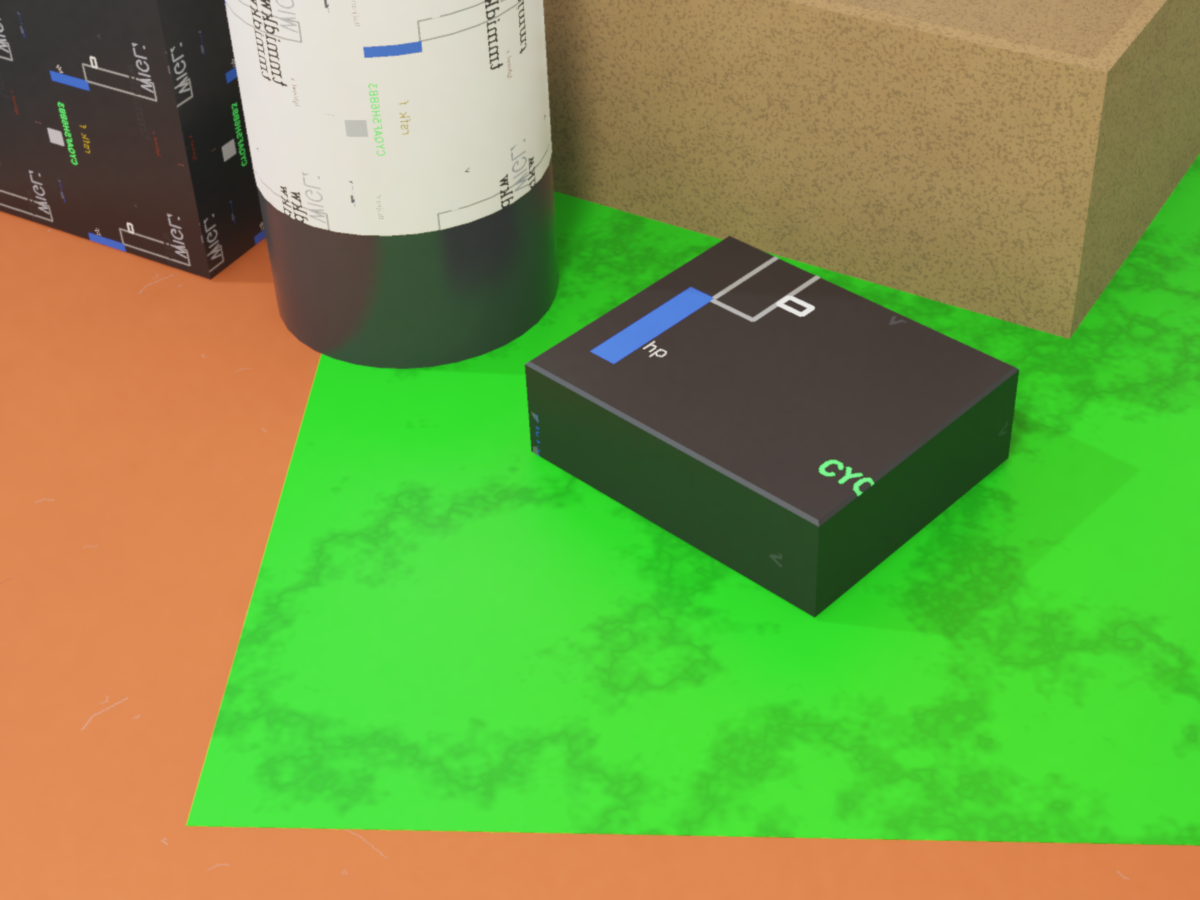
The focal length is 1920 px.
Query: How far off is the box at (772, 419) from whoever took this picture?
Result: 42.2 cm
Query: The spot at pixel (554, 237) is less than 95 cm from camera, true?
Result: yes
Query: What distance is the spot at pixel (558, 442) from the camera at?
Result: 44.9 cm
